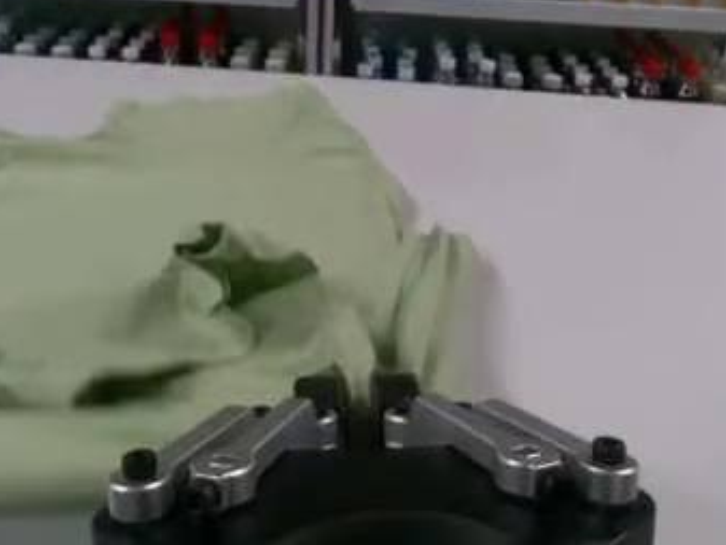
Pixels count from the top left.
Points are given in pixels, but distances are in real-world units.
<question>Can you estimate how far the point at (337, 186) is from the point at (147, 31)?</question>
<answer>1265 millimeters</answer>
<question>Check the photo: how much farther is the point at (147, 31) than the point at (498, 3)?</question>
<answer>209 millimeters</answer>
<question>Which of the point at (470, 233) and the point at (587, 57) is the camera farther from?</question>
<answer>the point at (587, 57)</answer>
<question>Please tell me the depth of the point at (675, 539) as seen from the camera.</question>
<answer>232 millimeters</answer>
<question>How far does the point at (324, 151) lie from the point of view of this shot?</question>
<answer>461 millimeters</answer>
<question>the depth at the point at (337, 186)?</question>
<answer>420 millimeters</answer>
